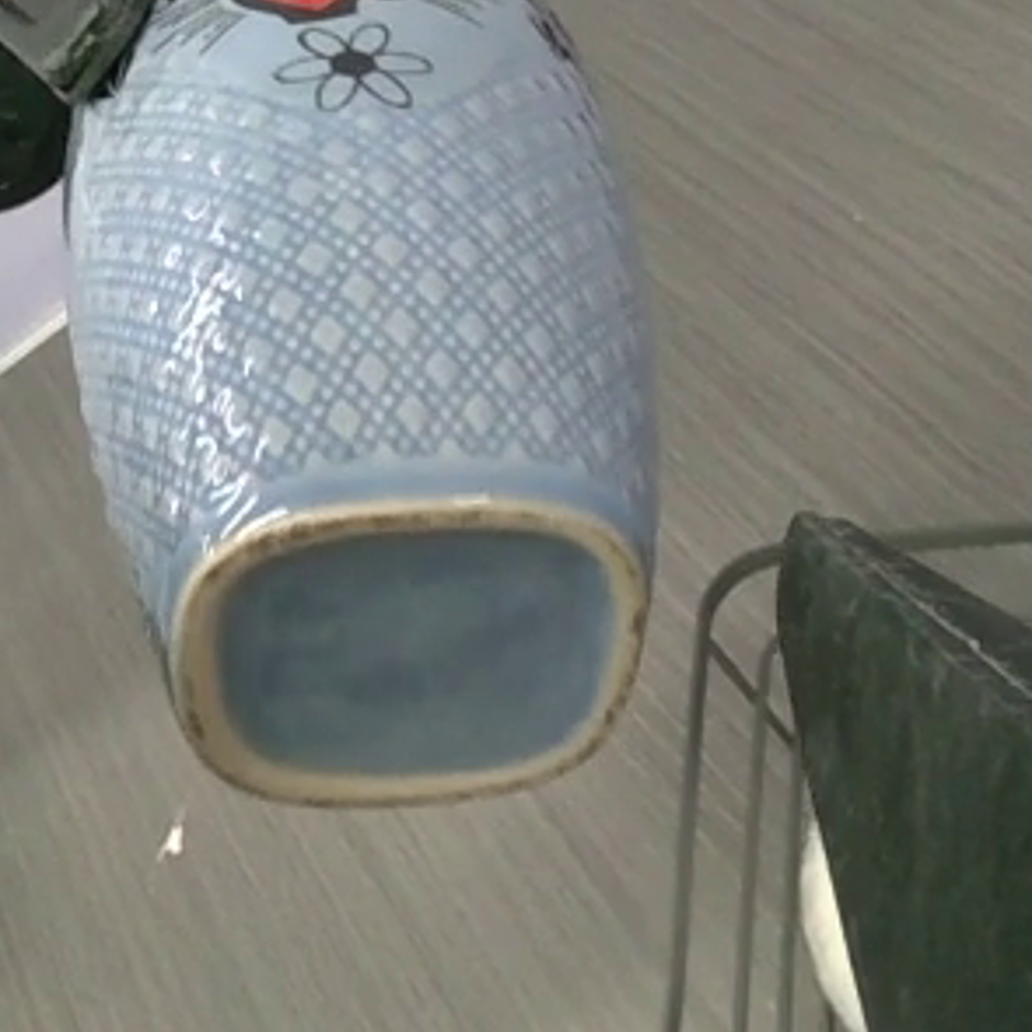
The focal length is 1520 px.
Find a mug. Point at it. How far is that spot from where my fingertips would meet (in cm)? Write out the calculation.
Where the fingertips would meet: at (358, 536), depth ≈ 14.9 cm
Mug: at (355, 253), depth ≈ 13.5 cm
Forward = object depth − fingertip depth = 13.5 − 14.9 = -1.4 cm
Right of the fingertips ≈ 0.0 cm
Down from the fingertips ≈ -2.7 cm
Distance = √(forward² + right² + down²) = √((-1.4)² + 0.0² + (-2.7)²) = 3.0 cm
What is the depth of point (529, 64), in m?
0.163
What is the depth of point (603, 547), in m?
0.129
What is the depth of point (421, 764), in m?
0.141
